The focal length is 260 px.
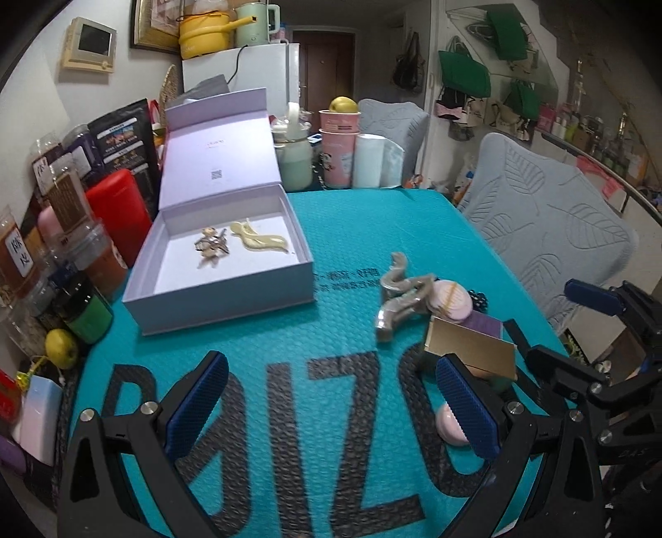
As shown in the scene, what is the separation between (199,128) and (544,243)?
0.716 metres

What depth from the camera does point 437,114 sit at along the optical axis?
1.514 meters

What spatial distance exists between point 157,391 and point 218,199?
0.311 meters

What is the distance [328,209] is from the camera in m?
0.446

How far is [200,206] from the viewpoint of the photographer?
0.379m

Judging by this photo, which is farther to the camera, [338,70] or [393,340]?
[338,70]

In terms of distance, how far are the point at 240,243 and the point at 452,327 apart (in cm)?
31.3

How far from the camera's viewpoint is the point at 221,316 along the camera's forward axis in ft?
0.866

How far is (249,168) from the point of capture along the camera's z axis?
401mm

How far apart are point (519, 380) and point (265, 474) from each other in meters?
0.271

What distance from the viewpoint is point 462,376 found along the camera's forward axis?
8.5 cm

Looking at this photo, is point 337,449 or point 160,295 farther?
point 160,295

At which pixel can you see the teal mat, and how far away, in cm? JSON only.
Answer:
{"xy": [331, 373], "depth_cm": 22.8}

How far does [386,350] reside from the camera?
24.6 centimetres

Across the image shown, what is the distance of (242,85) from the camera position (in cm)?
78.9

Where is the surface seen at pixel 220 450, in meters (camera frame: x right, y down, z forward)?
(-0.093, 0.144, 0.166)

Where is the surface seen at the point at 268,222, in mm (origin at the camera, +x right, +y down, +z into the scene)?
(-104, -98, 414)

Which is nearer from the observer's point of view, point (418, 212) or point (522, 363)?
point (522, 363)
